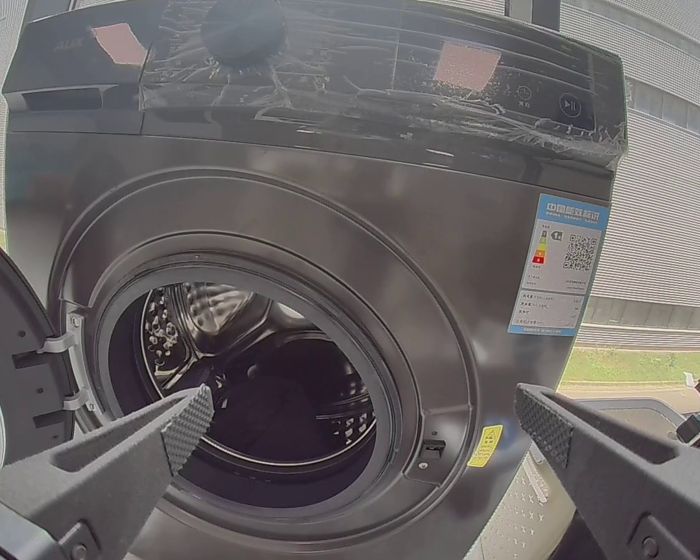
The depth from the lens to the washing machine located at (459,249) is 9in.
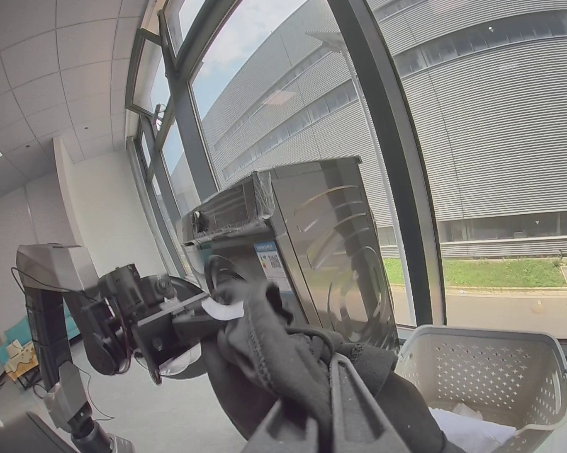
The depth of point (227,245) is 20in.
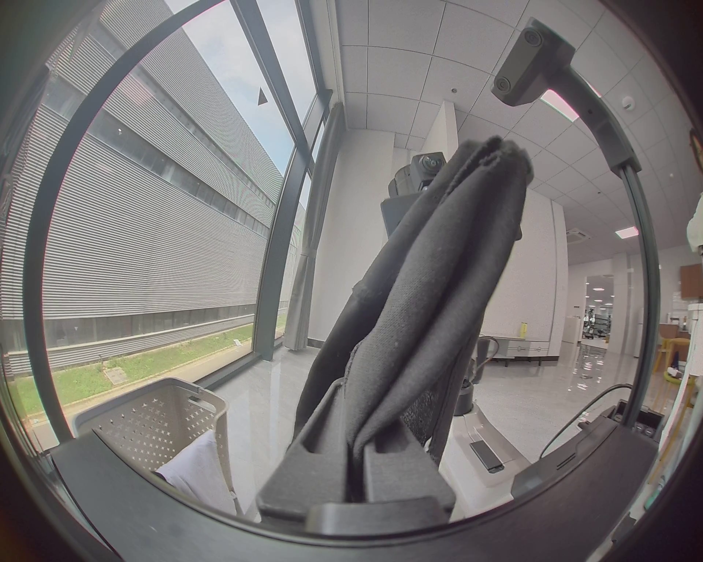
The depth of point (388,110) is 71in.
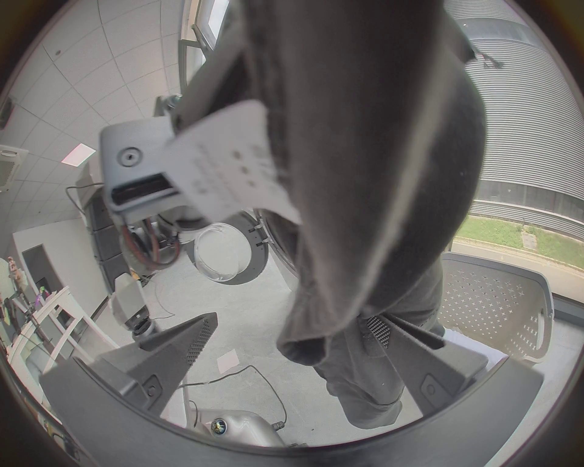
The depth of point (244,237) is 28in.
